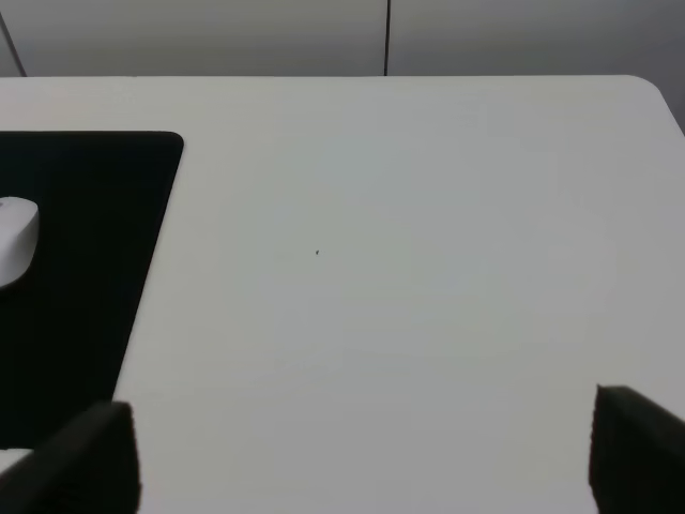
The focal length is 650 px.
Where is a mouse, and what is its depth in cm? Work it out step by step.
Location: (16, 241)
Endpoints: (19, 198), (19, 277)
Size in the image = 277 − 198 = 79 px
Physical size ≈ 6.1 cm
Distance from the camera = focal length × physical size / size in the image = 650 × 6.1 / 79 = 50.2 cm
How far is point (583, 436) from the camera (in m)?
0.401
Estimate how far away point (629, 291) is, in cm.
47.3
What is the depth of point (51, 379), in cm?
42.7
